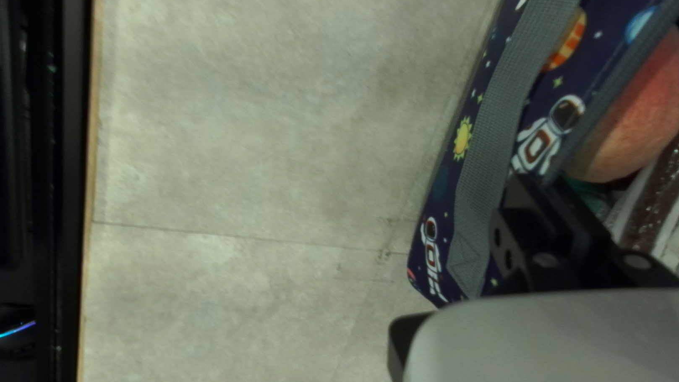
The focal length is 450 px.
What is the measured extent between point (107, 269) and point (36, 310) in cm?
4.8

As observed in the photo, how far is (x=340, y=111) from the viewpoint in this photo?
0.772 ft

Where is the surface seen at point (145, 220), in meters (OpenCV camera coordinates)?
(-0.103, 0.016, 0.241)

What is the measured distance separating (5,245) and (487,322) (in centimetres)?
24.9

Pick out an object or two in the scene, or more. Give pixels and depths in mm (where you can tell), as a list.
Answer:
- computer mouse [6, 336]
- space-print wall [538, 144]: 153 mm
- grey strap [494, 125]: 173 mm
- peach [632, 118]: 157 mm

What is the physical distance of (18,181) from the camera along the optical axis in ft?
0.712

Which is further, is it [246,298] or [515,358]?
[246,298]

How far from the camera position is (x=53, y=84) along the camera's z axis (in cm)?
19.9

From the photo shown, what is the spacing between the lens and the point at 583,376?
0.220 ft

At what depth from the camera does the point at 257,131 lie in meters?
0.230

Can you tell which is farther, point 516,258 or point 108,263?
point 108,263

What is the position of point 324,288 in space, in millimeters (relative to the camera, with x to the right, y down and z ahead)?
(-10, 65, 297)

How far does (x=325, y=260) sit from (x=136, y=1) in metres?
0.173

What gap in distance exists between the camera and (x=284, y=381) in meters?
0.337

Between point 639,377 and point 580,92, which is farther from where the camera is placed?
point 580,92

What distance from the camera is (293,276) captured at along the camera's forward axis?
0.286m

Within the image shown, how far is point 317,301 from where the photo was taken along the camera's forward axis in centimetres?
30.2
